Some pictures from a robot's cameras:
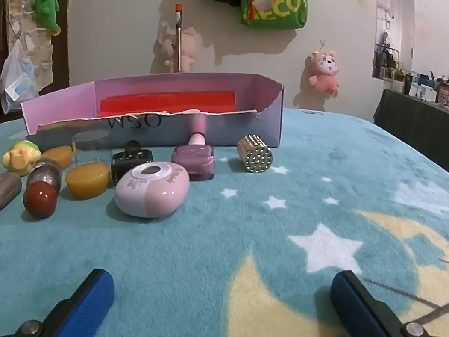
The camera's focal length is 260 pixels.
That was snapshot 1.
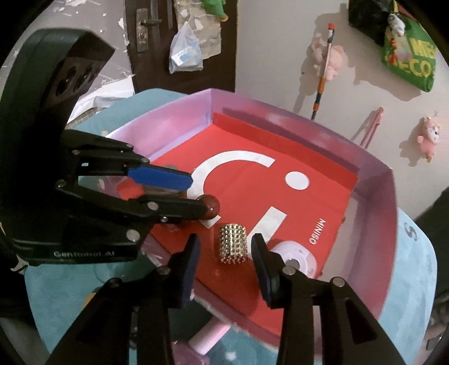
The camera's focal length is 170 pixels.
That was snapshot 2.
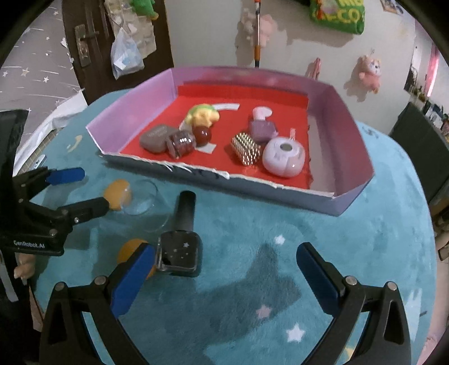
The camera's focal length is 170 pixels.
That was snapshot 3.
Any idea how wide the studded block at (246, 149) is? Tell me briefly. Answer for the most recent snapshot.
Measured across, the studded block at (246, 149) comes to 2.5 cm.
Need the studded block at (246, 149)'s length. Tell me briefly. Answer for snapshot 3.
Physically, the studded block at (246, 149) is about 3.9 cm in length.
